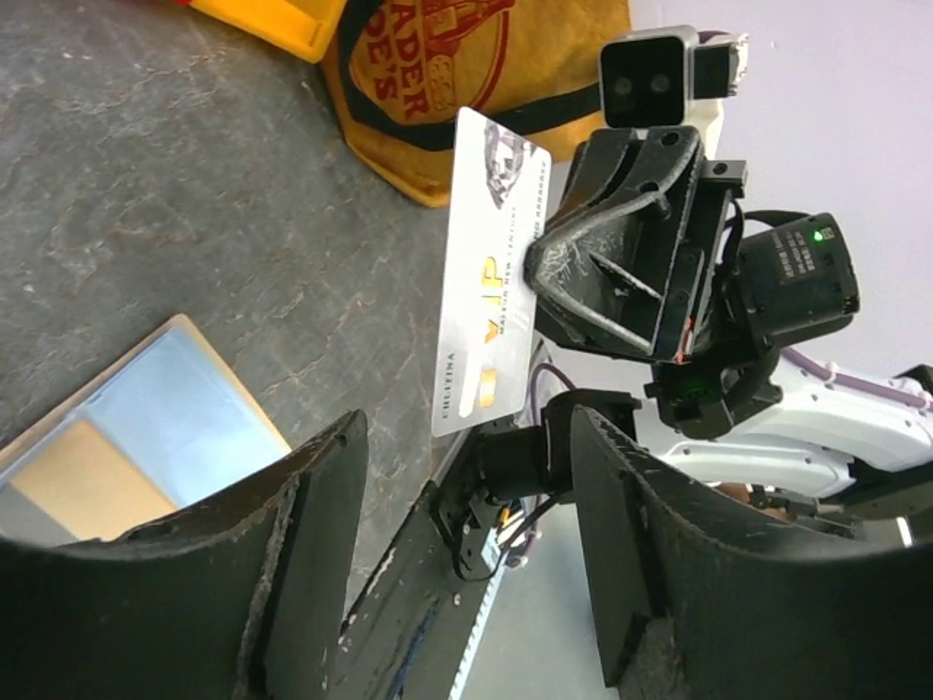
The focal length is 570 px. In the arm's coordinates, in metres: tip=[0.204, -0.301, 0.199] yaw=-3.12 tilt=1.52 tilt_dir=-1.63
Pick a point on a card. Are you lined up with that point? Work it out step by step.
Card: pixel (500, 168)
Where the gripper would land if lowered straight down: (433, 436)
Offset right in the picture ≈ -0.022 m (measured in the arm's xy plane; from this camera angle, the point appears right of the landing spot)
Offset up in the picture ≈ 0.065 m
Picture right, in the arm's axes = (cos(yaw), sin(yaw)) = (cos(-3.12), sin(-3.12)) = (-1.000, -0.022)
Picture up, in the arm's axes = (-sin(yaw), cos(yaw)) = (0.022, -1.000)
Move = offset right × picture right + offset up × picture up = -0.022 × (-1.000, -0.022) + 0.065 × (0.022, -1.000) = (0.023, -0.065) m
New position = tip + move = (0.204, -0.301) + (0.023, -0.065) = (0.227, -0.366) m
Length of the move = √(0.023² + (-0.065)²) = 0.069 m
Lined up (within 0.02 m)? 0.069 ≥ 0.02, so no
